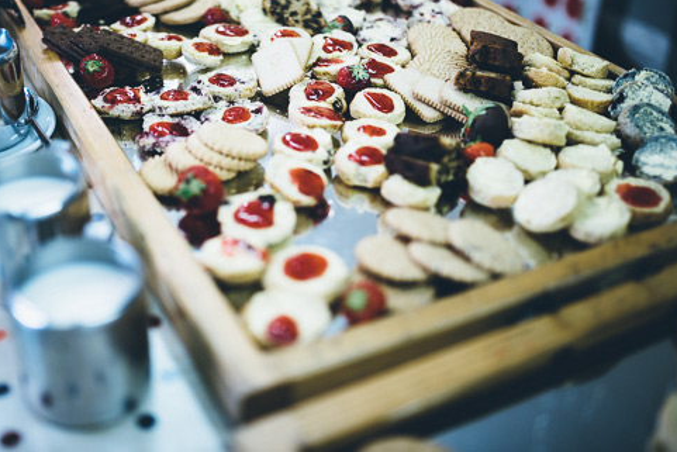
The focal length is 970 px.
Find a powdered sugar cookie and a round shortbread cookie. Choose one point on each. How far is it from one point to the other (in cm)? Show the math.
Powdered sugar cookie: pixel (286, 317), depth ~ 56.9 cm
Round shortbread cookie: pixel (307, 272), depth ~ 60.1 cm
Difference across the image ~ 2.7 cm
Depth difference = 60.1 - 56.9 = 3.2 cm
Distance = sqrt(difference across the image**2 + depth difference**2) = sqrt(2.7**2 + 3.2**2) = 4.2 cm
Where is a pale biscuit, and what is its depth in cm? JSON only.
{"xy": [445, 264], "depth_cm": 60.4}
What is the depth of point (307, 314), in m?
0.572
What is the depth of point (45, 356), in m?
0.503
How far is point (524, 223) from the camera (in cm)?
65.7
